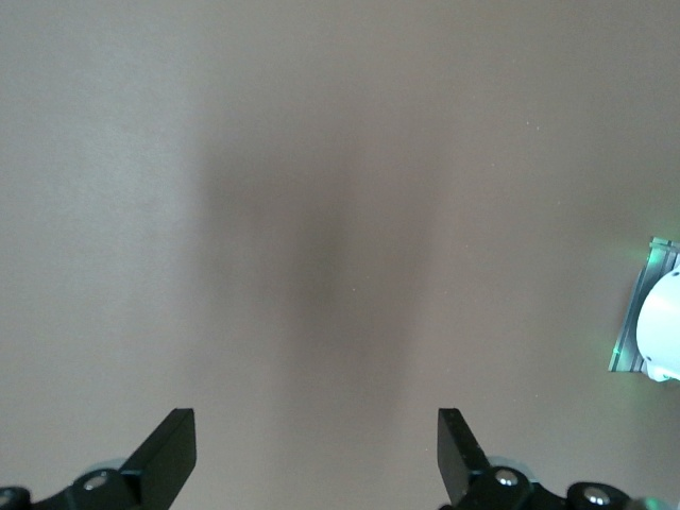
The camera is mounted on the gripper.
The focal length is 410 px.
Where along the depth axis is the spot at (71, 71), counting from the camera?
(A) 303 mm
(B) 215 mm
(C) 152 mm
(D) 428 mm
A
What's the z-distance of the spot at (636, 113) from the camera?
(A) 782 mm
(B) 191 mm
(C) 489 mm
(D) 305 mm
C
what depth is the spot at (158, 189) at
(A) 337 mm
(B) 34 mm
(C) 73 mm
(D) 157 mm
A
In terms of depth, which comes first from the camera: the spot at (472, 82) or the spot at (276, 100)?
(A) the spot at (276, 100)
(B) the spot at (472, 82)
A
